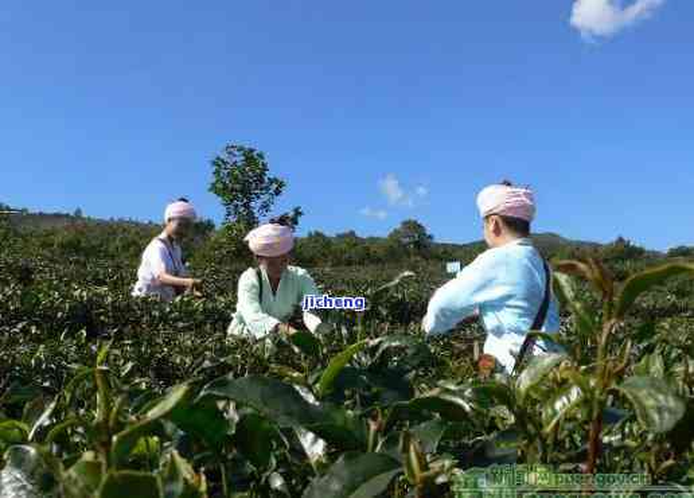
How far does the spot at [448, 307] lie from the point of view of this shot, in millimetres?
Somewhere near 4512 millimetres.
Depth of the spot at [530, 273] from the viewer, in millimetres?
4473 millimetres, roughly.
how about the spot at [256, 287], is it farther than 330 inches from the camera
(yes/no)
No.
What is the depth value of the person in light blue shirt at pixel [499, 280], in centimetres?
Close to 447.3 centimetres.
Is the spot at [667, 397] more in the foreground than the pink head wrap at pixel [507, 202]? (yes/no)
Yes.
